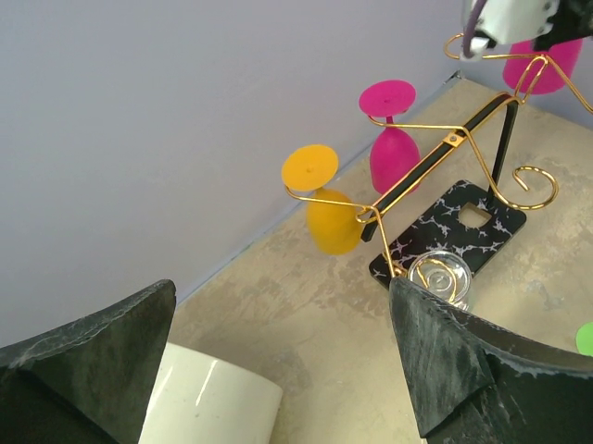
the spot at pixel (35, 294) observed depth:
55.6 centimeters
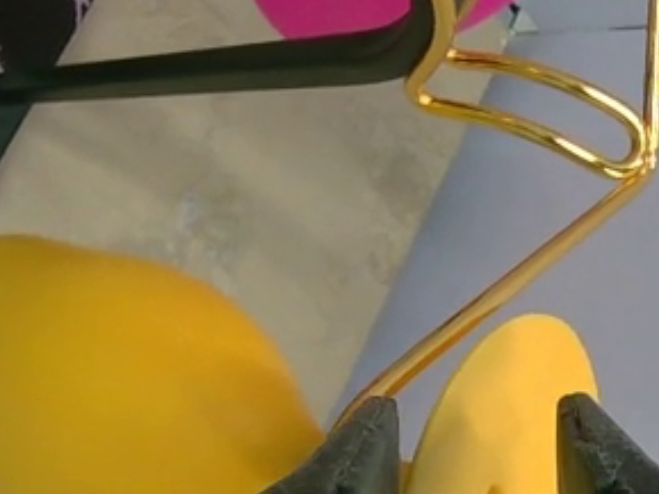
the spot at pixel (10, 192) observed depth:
40.9 centimeters
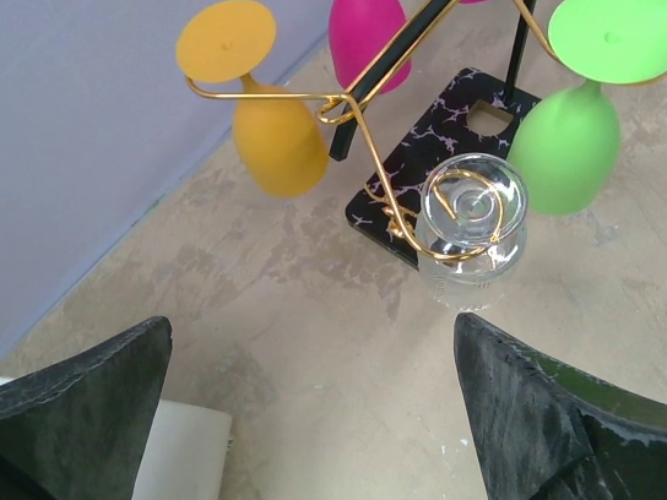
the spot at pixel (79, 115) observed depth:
50.8 centimeters
